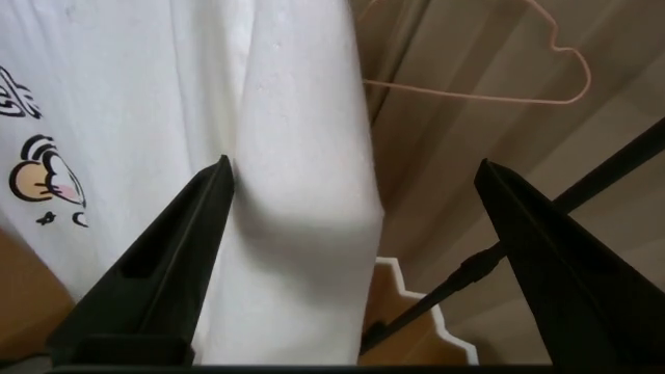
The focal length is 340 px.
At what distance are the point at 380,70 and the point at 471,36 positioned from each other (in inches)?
10.76

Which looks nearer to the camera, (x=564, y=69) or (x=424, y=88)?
(x=564, y=69)

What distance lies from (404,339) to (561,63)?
2.969ft

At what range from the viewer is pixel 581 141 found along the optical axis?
62.4 centimetres

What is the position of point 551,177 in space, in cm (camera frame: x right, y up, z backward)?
(46.3, 1.8, -69.9)

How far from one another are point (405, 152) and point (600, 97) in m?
0.489

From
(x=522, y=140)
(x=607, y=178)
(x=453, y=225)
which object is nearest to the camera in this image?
(x=607, y=178)

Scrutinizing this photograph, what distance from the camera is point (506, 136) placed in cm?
73.7

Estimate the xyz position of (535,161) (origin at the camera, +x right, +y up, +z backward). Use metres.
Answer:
(0.436, 0.052, -0.708)

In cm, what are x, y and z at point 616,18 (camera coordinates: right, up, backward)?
(44.1, 25.8, -51.2)

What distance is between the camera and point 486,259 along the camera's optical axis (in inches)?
17.50

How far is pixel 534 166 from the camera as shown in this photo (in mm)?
715

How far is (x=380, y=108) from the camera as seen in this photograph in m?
0.986

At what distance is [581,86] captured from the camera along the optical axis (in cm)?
58.6

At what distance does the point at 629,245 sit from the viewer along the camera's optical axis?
0.620 m

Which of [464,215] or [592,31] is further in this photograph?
[464,215]

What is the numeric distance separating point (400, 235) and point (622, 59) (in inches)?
31.28

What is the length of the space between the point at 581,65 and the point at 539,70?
6.7 cm

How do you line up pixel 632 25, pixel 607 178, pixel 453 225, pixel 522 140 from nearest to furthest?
pixel 607 178, pixel 632 25, pixel 522 140, pixel 453 225

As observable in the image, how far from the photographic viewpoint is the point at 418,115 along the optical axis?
90.1 centimetres

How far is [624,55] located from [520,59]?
16.1 centimetres

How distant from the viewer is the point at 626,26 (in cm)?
50.7

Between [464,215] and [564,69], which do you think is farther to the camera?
[464,215]
